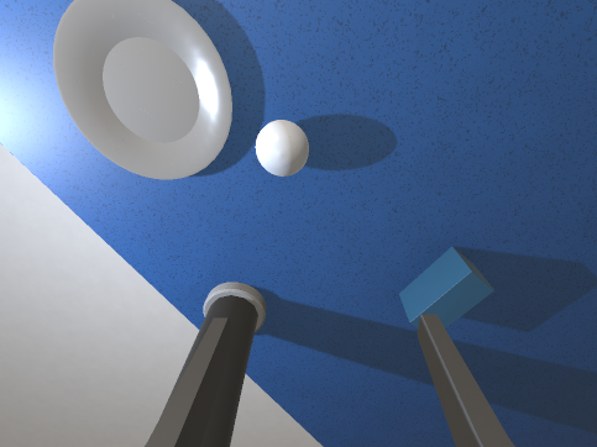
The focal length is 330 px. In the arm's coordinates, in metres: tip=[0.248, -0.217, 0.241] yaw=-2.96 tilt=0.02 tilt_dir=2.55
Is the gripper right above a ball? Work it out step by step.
Ball: pixel (282, 147)
Spot straight below the gripper: (318, 156)
Gap right in the image ≈ -0.036 m
Gap up in the image ≈ 0.021 m
Image right, in the arm's axes = (cos(yaw), sin(yaw)) = (cos(-2.96), sin(-2.96)) = (-0.984, -0.181)
Image up, in the arm's axes = (-sin(yaw), cos(yaw)) = (0.181, -0.984)
Move = gap right × image right + gap up × image up = -0.036 × (-0.984, -0.181) + 0.021 × (0.181, -0.984) = (0.039, -0.014) m
Target = tip + move = (0.248, -0.217) + (0.039, -0.014) = (0.287, -0.231) m
Distance to move = √(0.039² + (-0.014)²) = 0.041 m
Lined up (within 0.02 m)? 0.041 ≥ 0.02, so no
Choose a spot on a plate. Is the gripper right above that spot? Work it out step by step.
Plate: pixel (142, 82)
Spot straight below the gripper: (318, 156)
Gap right in the image ≈ -0.181 m
Gap up in the image ≈ 0.079 m
Image right, in the arm's axes = (cos(yaw), sin(yaw)) = (cos(-2.96), sin(-2.96)) = (-0.984, -0.181)
Image up, in the arm's axes = (-sin(yaw), cos(yaw)) = (0.181, -0.984)
Move = gap right × image right + gap up × image up = -0.181 × (-0.984, -0.181) + 0.079 × (0.181, -0.984) = (0.192, -0.045) m
Target = tip + move = (0.248, -0.217) + (0.192, -0.045) = (0.440, -0.262) m
Distance to move = √(0.192² + (-0.045)²) = 0.197 m
Lined up (within 0.02 m)? 0.197 ≥ 0.02, so no
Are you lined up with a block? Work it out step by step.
Block: pixel (445, 289)
Spot straight below the gripper: (318, 156)
Gap right in the image ≈ 0.155 m
Gap up in the image ≈ -0.152 m
Image right, in the arm's axes = (cos(yaw), sin(yaw)) = (cos(-2.96), sin(-2.96)) = (-0.984, -0.181)
Image up, in the arm's axes = (-sin(yaw), cos(yaw)) = (0.181, -0.984)
Move = gap right × image right + gap up × image up = 0.155 × (-0.984, -0.181) + (-0.152) × (0.181, -0.984) = (-0.180, 0.122) m
Target = tip + move = (0.248, -0.217) + (-0.180, 0.122) = (0.068, -0.095) m
Distance to move = √((-0.180)² + 0.122²) = 0.217 m
Lined up (within 0.02 m)? 0.217 ≥ 0.02, so no
